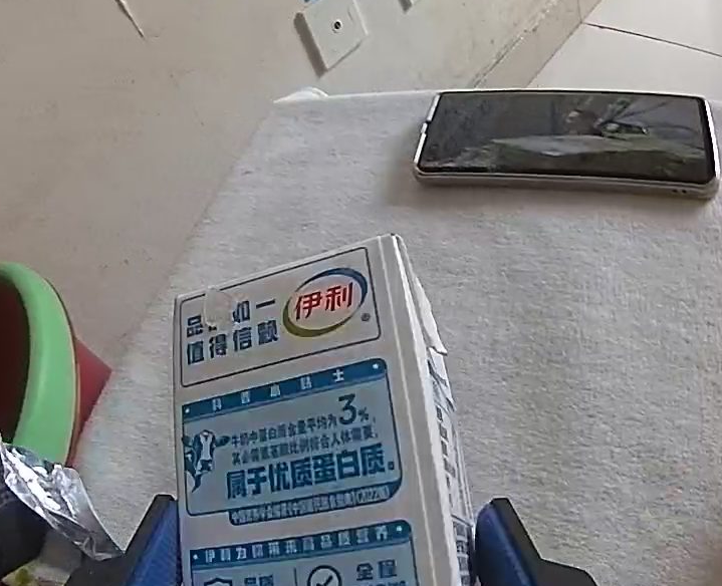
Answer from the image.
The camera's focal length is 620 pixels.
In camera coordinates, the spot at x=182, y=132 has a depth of 0.624 m.
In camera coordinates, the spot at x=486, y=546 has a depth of 0.101 m.
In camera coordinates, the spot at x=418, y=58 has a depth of 0.857 m.
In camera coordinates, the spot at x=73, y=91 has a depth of 0.515 m.
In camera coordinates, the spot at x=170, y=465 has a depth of 0.276 m.
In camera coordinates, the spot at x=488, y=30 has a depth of 0.954 m.
